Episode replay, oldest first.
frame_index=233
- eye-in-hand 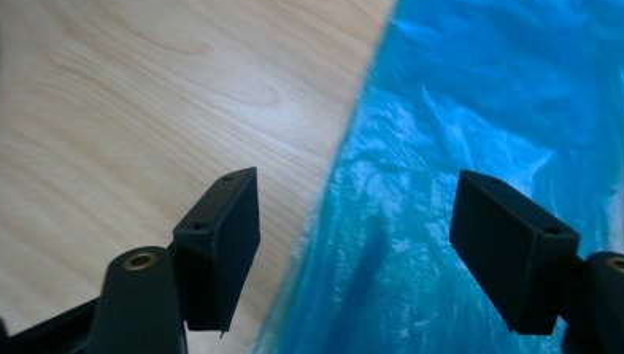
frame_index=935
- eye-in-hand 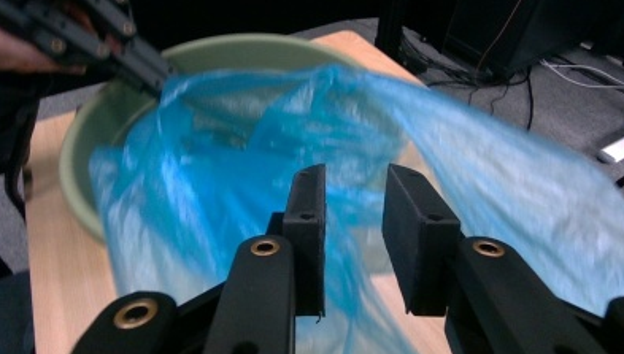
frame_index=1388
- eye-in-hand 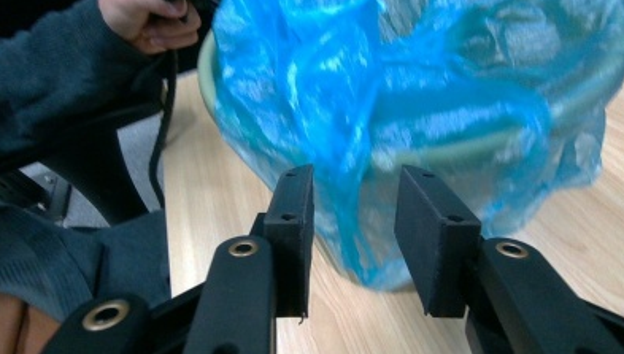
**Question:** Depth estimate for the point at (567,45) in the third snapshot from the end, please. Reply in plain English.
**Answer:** The range from the camera to the point at (567,45) in the third snapshot from the end is 16.7 cm.

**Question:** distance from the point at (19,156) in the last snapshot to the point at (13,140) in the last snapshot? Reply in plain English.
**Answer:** The point at (19,156) in the last snapshot and the point at (13,140) in the last snapshot are 2.5 cm apart.

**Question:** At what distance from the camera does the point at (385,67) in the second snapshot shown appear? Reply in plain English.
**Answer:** The depth of the point at (385,67) in the second snapshot shown is 62.0 cm.

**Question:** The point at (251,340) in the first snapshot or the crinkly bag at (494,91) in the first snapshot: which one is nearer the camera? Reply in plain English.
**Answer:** Between the point at (251,340) in the first snapshot and the crinkly bag at (494,91) in the first snapshot, the one closer to the camera is the point at (251,340) in the first snapshot.

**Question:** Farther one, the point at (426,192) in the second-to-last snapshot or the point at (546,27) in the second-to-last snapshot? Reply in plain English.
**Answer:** Of the two, the point at (426,192) in the second-to-last snapshot and the point at (546,27) in the second-to-last snapshot, the farther is the point at (546,27) in the second-to-last snapshot.

